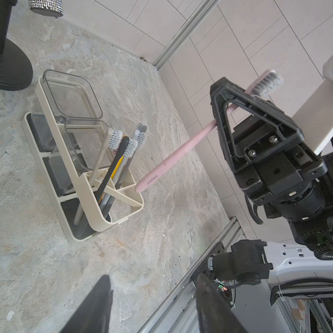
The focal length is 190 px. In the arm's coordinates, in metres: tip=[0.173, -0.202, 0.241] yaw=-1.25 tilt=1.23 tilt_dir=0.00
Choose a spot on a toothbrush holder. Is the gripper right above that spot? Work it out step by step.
Toothbrush holder: at (94, 207)
Where the gripper would land: (30, 304)
Error right in the image ≈ 0.015 m
Error up in the image ≈ 0.094 m
Image right, in the arm's axes = (cos(yaw), sin(yaw)) = (cos(-1.25), sin(-1.25)) = (0.315, -0.949)
Image up, in the arm's axes = (-sin(yaw), cos(yaw)) = (0.949, 0.315)
Move = error right × image right + error up × image up = 0.015 × (0.315, -0.949) + 0.094 × (0.949, 0.315) = (0.094, 0.015) m
Goal = tip + move = (0.173, -0.202) + (0.094, 0.015) = (0.267, -0.187) m
Length of the move = √(0.094² + 0.015²) = 0.095 m
Lined up (within 0.02 m)? 0.095 ≥ 0.02, so no
